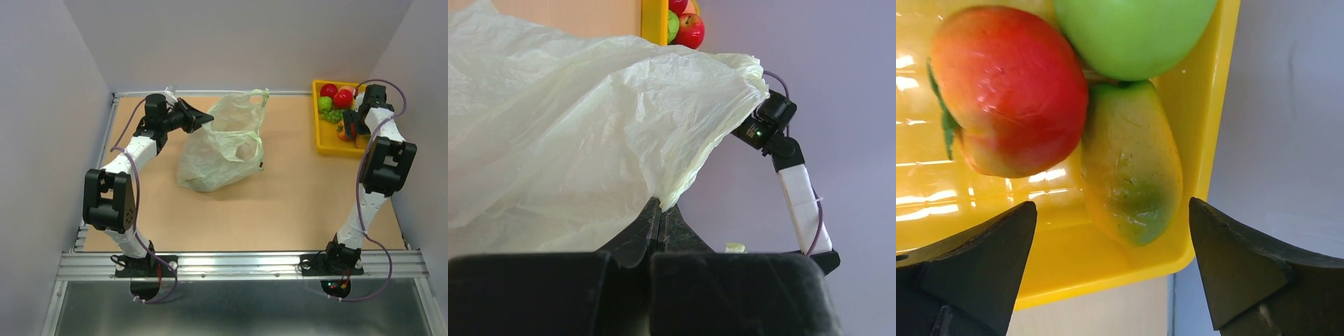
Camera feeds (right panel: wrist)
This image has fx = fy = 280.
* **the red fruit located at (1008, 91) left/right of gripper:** left
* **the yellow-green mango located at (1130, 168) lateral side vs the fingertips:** right
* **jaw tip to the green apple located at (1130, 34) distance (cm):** 8.4
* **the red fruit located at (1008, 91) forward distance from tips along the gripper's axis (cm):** 1.5
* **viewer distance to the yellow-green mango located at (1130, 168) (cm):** 15.1
